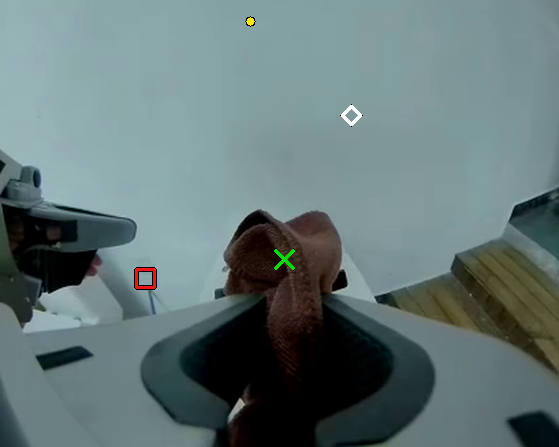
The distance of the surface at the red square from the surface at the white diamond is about ninety centimetres.
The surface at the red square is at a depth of seventy-four centimetres.
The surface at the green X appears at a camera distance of ten centimetres.
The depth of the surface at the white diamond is forty-six centimetres.
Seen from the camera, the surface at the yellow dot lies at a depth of thirty-three centimetres.
